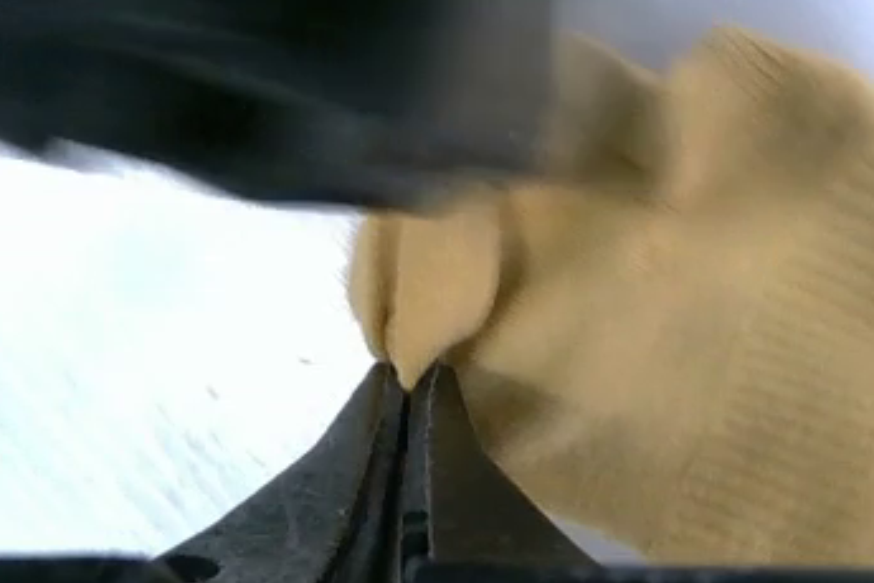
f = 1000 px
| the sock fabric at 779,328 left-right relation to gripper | right |
